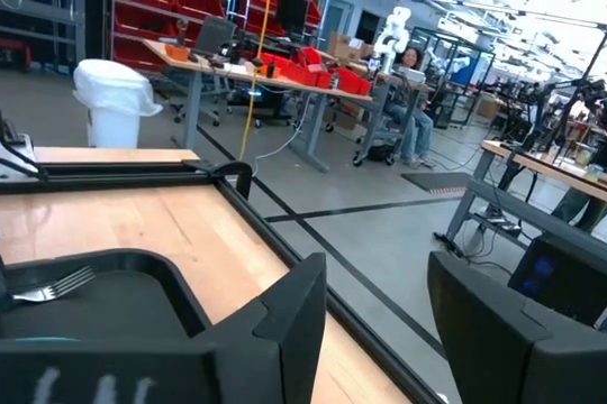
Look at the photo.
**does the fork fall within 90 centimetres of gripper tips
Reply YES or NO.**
YES

